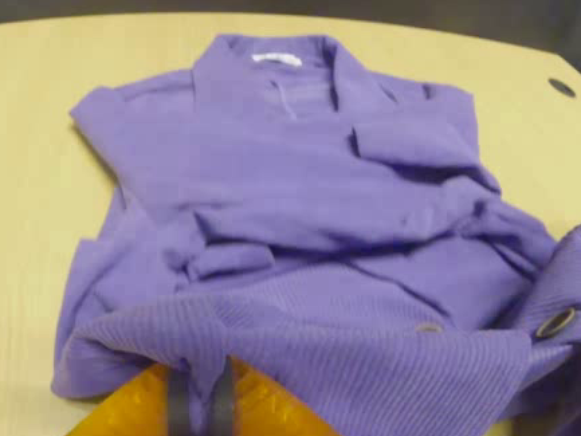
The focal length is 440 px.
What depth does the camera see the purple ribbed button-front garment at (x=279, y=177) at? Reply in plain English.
The camera is 11.2 in from the purple ribbed button-front garment at (x=279, y=177).
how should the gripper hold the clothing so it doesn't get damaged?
pinch the fabric gently, without yanking
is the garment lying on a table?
yes, it's lying on a light wood-look table.
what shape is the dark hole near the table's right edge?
oval
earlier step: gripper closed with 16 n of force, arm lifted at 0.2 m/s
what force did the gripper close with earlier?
it closed with 16 n of force.
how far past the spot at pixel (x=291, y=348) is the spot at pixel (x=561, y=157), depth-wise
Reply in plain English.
Looks like 11.2 in.
